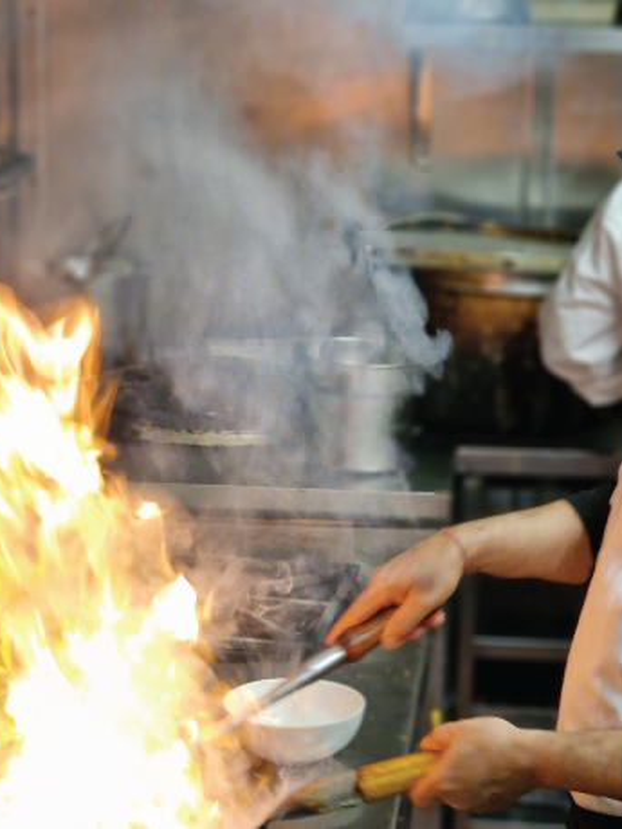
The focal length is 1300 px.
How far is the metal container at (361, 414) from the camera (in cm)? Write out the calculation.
Edge pixels: (362, 337), (362, 474)
Actual span ~ 28.5 cm
Span in the image = 474 - 337 = 137 px
Depth = focal length * actual span / span in the image = 1300 * 28.5 / 137 = 270.4 cm
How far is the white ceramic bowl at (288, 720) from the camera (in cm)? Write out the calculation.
Edge pixels: (224, 708), (365, 708)
Actual span ~ 20.6 cm
Span in the image = 365 - 224 = 141 px
Depth = focal length * actual span / span in the image = 1300 * 20.6 / 141 = 189.9 cm
